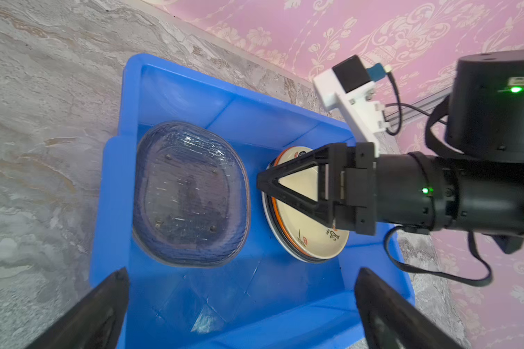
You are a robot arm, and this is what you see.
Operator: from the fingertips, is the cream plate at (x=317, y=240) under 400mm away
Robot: Yes.
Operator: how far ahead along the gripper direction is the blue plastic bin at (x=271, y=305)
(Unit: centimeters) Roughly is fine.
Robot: 11cm.
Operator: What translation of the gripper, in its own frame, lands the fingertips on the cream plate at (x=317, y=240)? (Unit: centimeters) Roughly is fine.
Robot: Right by 11cm; down by 17cm; forward by 17cm.
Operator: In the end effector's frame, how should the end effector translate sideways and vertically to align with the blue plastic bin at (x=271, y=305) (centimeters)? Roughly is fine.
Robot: Right by 4cm; down by 20cm.
